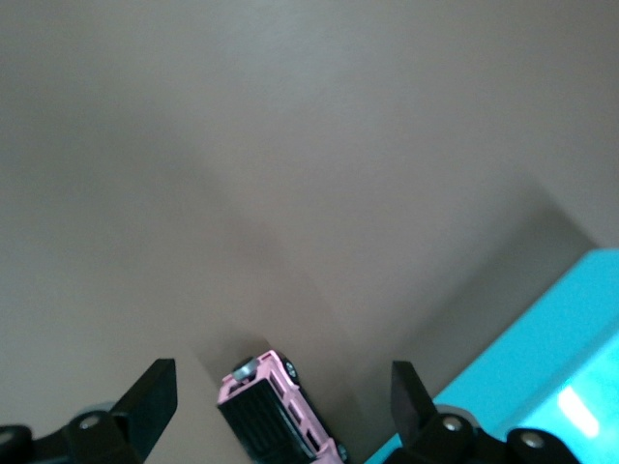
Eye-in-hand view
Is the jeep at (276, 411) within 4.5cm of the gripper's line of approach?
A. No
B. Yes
A.
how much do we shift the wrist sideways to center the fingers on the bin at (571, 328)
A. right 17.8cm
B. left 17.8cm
A.
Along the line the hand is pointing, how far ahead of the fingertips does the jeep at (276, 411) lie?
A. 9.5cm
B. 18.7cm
A.
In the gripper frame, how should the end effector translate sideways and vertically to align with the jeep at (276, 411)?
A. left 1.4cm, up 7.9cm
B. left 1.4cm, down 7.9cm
B.
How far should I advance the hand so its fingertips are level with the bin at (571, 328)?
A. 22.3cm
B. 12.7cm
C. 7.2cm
C.
